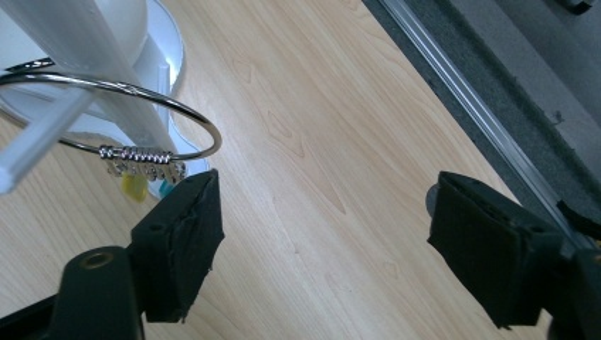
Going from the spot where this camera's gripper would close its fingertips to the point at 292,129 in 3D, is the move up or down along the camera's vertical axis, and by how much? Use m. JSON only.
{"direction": "up", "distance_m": 0.049}

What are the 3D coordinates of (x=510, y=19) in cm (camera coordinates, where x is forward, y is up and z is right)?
(129.9, 64.1, 89.7)

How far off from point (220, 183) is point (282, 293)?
11.9 centimetres

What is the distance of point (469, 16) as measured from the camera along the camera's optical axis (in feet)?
4.10

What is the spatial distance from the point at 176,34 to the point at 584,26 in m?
1.85

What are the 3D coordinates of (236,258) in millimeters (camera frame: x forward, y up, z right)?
(283, -82, -59)

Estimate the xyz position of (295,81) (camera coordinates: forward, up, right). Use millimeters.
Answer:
(340, 97, -5)

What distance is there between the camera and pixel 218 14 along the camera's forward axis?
0.34m

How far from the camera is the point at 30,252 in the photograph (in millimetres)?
250

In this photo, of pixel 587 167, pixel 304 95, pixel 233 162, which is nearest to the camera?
pixel 233 162

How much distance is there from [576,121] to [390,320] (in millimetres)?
1438

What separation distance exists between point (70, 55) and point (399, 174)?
30.7 centimetres

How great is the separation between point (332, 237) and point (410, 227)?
8.8 cm

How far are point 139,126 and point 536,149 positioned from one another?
1406 mm

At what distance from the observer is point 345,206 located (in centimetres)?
31.8

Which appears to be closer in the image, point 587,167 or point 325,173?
point 325,173

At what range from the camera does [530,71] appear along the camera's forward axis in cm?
125.0

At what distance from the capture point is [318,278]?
294 mm

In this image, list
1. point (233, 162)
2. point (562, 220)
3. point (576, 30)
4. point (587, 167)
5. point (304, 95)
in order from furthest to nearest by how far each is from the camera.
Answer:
1. point (576, 30)
2. point (587, 167)
3. point (562, 220)
4. point (304, 95)
5. point (233, 162)

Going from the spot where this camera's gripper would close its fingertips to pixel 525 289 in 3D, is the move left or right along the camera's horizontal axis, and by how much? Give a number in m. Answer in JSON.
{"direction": "right", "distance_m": 0.040}

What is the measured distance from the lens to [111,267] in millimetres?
60

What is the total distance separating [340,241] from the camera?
12.11 inches

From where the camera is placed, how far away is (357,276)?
30.3 centimetres

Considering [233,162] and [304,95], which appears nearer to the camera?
[233,162]

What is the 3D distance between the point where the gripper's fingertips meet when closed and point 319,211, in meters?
0.20

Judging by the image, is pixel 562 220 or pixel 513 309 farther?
pixel 562 220

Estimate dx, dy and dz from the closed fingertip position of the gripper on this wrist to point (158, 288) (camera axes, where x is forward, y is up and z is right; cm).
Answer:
(-4.6, -1.9, -4.0)
